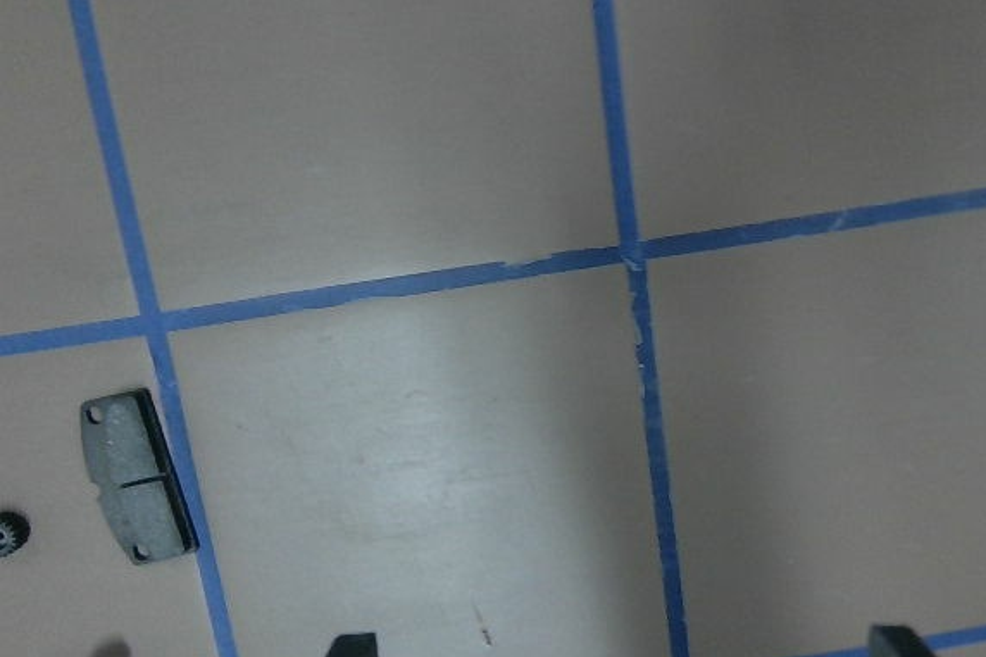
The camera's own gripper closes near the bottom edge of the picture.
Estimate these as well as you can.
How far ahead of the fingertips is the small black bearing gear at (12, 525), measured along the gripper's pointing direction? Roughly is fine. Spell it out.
nine inches

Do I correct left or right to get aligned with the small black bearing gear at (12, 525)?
left

